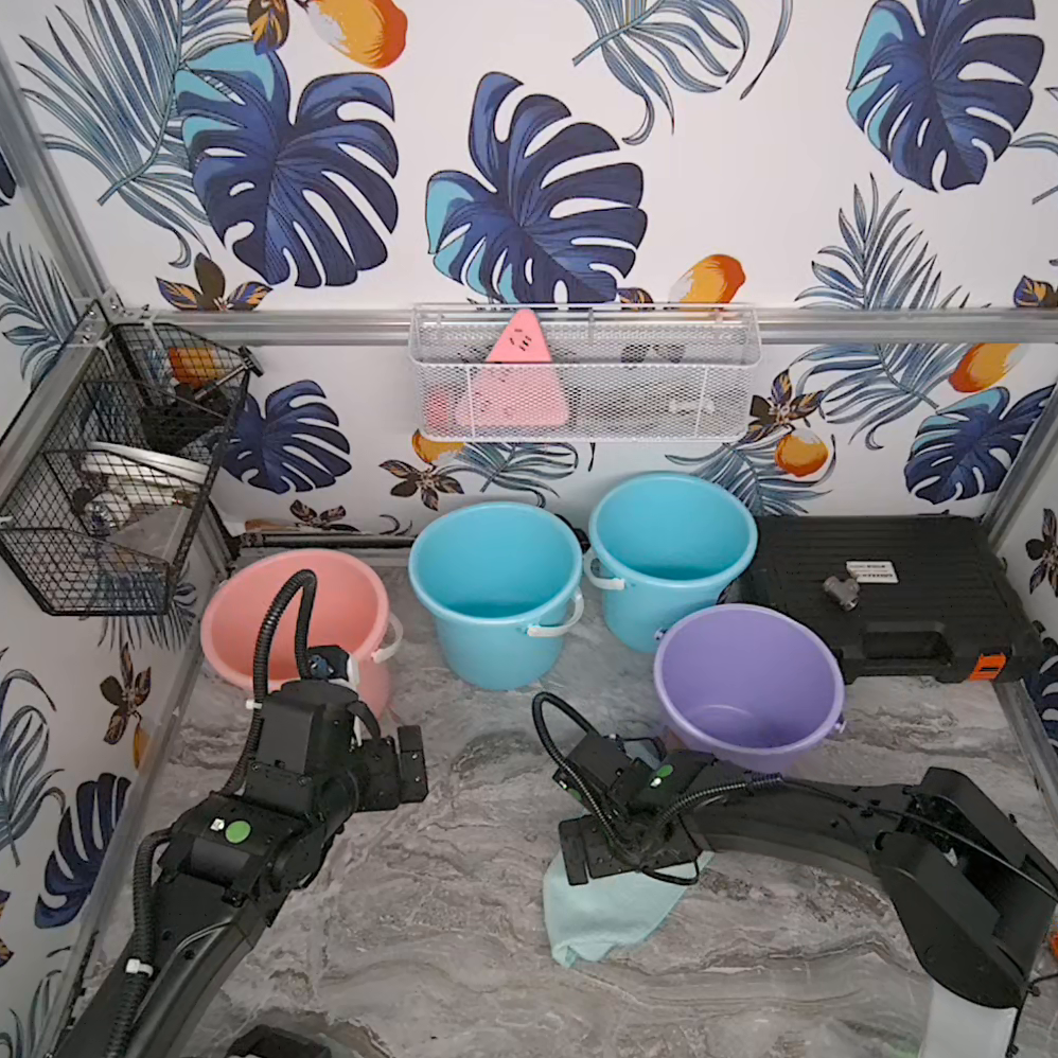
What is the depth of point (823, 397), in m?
1.046
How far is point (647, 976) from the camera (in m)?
0.850
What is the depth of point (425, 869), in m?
0.927
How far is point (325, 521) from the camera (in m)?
1.281
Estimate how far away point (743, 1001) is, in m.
0.837
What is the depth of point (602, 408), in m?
0.903
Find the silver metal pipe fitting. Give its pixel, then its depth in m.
(846, 592), 1.075 m
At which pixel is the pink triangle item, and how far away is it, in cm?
(516, 381), 94.2 cm
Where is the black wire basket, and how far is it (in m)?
(91, 506), 0.850 m
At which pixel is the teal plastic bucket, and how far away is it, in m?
(489, 572), 1.028 m
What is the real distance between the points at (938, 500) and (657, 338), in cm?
54.7
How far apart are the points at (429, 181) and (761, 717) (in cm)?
74.3
